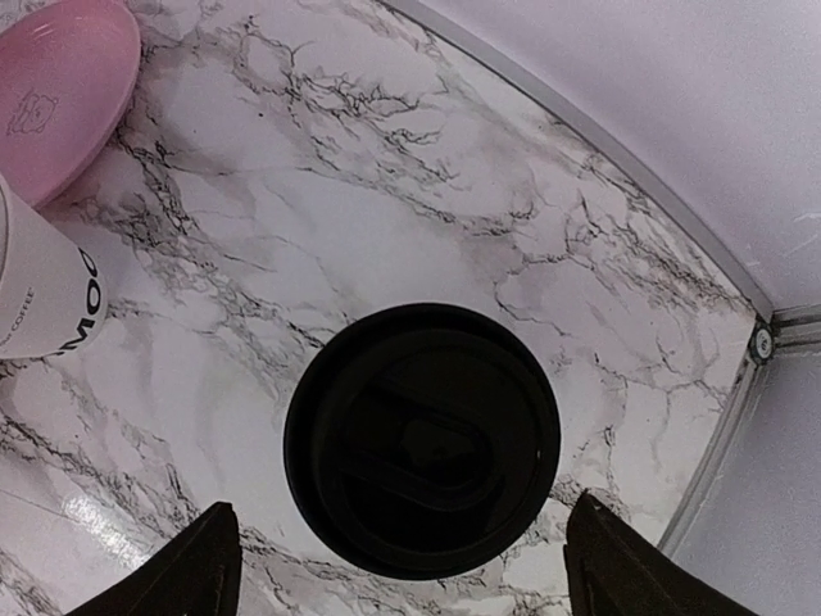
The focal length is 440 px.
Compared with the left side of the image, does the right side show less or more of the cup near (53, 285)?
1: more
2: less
2: less
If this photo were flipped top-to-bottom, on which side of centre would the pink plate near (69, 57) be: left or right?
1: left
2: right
1: left
